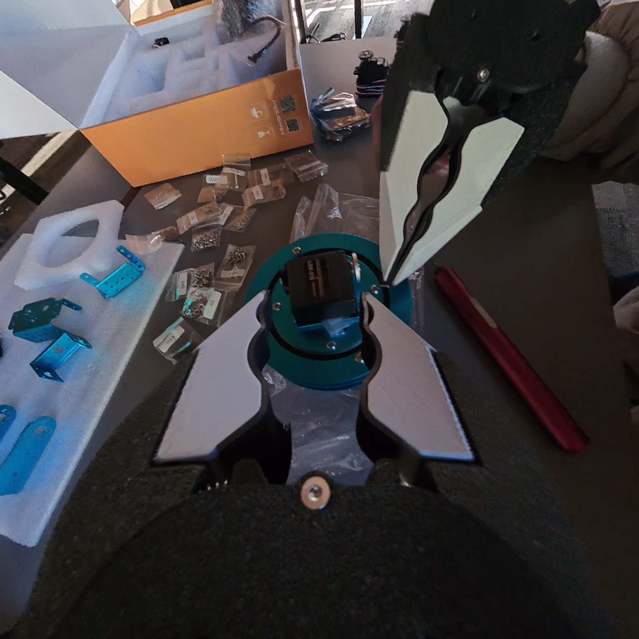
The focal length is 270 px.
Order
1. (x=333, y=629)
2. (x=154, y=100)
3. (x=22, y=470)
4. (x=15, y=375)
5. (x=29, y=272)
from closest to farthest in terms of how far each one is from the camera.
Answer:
1. (x=333, y=629)
2. (x=22, y=470)
3. (x=15, y=375)
4. (x=29, y=272)
5. (x=154, y=100)

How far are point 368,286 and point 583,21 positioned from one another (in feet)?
0.515

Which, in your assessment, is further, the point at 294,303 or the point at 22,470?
the point at 22,470

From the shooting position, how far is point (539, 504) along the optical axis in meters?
0.054

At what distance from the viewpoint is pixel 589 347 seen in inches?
8.68

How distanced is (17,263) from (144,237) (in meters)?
0.199

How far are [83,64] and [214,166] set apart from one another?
27.1 cm

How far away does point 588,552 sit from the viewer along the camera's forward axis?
0.170 metres

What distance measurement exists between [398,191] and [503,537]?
0.155m

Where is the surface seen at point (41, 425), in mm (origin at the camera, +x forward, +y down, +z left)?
(247, 97, 255)

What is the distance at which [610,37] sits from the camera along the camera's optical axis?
0.224 m

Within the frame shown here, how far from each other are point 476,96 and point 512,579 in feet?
0.652

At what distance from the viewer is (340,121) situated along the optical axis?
37.0 cm

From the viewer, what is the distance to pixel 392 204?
6.13 inches

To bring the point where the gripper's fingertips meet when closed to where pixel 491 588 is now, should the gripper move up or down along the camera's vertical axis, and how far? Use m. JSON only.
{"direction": "down", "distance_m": 0.055}

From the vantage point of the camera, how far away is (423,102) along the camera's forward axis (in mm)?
142

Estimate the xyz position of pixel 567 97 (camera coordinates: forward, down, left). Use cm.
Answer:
(13.3, -11.0, -12.3)

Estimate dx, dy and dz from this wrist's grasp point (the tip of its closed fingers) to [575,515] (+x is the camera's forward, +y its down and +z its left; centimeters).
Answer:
(2.6, 14.5, -17.1)

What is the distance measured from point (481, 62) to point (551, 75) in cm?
3.3

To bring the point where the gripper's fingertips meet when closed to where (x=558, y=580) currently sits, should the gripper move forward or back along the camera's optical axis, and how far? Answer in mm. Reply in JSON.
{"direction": "back", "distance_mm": 108}

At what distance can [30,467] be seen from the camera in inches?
9.52

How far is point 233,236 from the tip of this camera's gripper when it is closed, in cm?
23.1

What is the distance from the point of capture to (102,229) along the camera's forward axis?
1.147 feet

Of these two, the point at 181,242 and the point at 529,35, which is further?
the point at 181,242

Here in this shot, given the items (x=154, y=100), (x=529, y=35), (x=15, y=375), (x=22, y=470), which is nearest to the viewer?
(x=529, y=35)

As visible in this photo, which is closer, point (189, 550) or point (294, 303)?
point (189, 550)

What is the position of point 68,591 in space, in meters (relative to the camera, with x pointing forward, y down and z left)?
(0.043, 0.043, 0.040)
